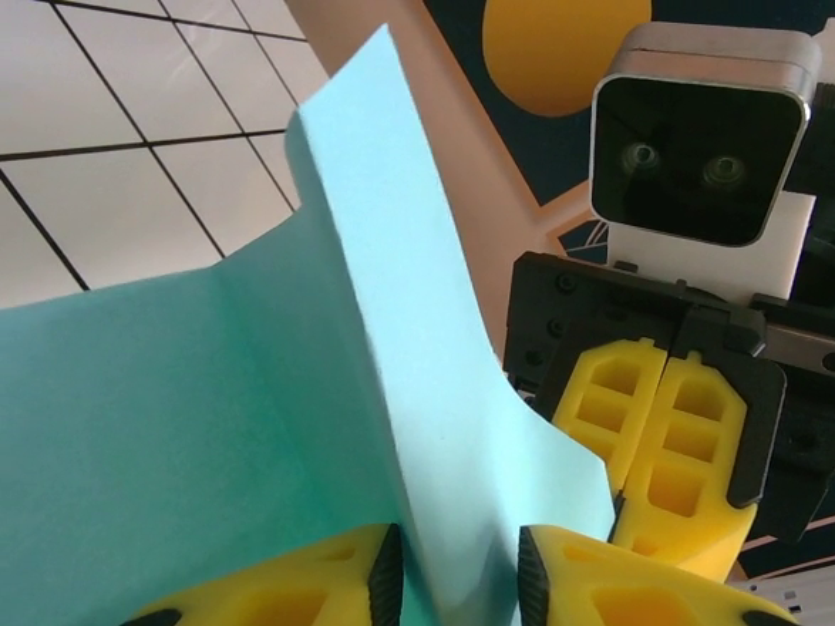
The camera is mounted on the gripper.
The slim light turquoise paper plane at 387,406: nearer than 8.6 cm to the end effector's fingertips? Answer yes or no.
Yes.
